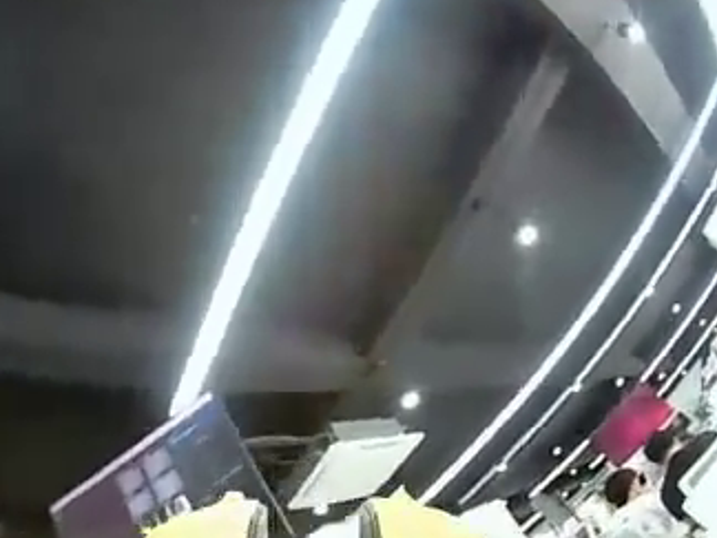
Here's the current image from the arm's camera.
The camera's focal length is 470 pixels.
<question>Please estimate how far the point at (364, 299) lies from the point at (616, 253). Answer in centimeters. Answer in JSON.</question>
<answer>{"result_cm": 267}</answer>
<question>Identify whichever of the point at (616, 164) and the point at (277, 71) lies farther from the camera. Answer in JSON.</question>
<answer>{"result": "point at (616, 164)"}</answer>
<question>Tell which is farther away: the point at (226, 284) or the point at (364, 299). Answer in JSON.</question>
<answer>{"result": "point at (364, 299)"}</answer>
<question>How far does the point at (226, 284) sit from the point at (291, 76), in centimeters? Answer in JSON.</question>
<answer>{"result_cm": 107}</answer>
